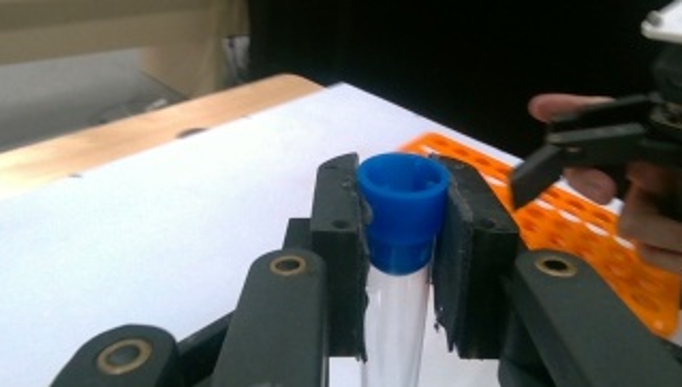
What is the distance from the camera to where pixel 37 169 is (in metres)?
0.429

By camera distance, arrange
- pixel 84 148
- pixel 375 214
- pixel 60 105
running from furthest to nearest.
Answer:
pixel 60 105
pixel 84 148
pixel 375 214

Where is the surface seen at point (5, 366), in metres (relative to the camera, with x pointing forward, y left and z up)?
(0.251, 0.181, -0.093)

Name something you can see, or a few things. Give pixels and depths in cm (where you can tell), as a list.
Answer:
- blue cap [403,208]: 9.2 cm
- orange rack [576,242]

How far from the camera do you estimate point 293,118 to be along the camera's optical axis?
1.823 feet

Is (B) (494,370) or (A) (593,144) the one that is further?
(B) (494,370)

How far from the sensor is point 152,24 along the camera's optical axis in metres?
1.635

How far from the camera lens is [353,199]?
89 millimetres

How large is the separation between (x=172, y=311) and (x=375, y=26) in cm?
119.7

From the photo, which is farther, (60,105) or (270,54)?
(60,105)

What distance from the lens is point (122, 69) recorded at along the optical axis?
2.215 m

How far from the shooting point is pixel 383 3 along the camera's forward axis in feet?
4.245

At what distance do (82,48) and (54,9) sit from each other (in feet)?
0.465

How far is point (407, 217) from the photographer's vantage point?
0.303 ft

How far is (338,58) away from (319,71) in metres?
0.103

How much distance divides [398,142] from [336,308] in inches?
18.81

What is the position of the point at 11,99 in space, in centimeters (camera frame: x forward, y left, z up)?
(181.4, 129.1, 36.9)

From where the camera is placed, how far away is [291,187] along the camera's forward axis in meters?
0.437
